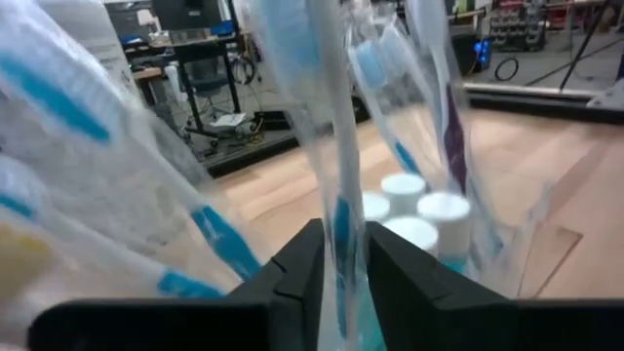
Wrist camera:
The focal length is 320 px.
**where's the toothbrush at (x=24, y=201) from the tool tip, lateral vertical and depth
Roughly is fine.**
Relative to the gripper's fingertips, the toothbrush at (x=24, y=201) is positioned 7cm left, 3cm up and 4cm back.

